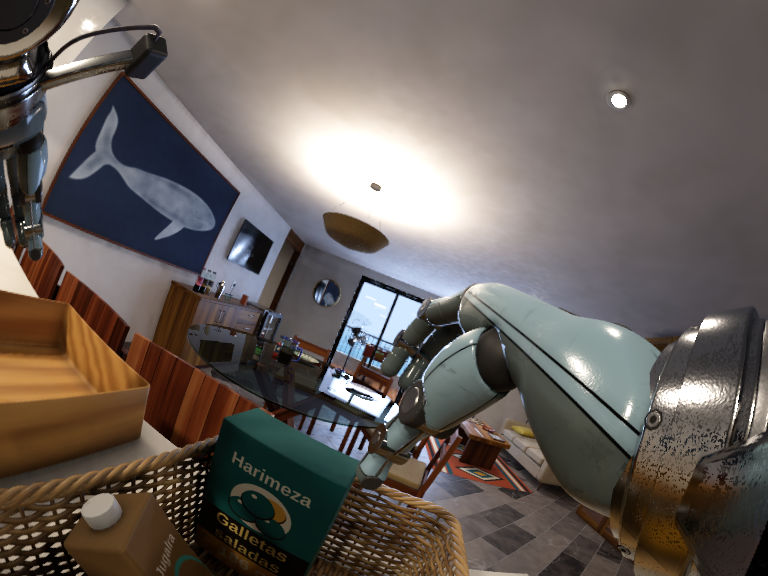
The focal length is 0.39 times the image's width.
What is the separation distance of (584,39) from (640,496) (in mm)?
1129

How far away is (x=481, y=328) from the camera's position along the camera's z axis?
0.113 m

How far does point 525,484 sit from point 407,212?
12.001ft

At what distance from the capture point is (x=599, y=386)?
5.0cm

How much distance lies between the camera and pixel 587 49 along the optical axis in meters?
0.584

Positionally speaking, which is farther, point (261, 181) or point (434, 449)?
point (434, 449)

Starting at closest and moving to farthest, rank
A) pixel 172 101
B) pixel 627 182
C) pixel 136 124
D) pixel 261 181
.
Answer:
pixel 627 182 < pixel 136 124 < pixel 172 101 < pixel 261 181

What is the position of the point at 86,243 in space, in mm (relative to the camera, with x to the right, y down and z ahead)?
(-2194, -328, 1422)

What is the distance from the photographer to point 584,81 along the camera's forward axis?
2.325 feet

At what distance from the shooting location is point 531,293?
3.189m

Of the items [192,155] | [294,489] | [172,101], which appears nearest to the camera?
[294,489]

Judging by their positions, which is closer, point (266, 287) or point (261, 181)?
point (261, 181)

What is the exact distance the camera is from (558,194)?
140.3 centimetres

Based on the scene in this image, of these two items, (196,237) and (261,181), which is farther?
(261,181)

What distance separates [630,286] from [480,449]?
2.704 m

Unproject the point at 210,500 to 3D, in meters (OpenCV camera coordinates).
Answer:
(-0.151, 0.185, 0.184)

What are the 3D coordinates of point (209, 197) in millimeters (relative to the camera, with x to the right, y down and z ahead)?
(-1804, -936, 2652)

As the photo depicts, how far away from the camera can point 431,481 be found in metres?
1.475

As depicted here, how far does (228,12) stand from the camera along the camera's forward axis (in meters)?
0.842

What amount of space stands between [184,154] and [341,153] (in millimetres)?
1490

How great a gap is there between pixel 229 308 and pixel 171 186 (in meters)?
1.537

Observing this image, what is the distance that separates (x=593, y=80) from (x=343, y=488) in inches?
49.11

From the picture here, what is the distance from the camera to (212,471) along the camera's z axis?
19.0 centimetres
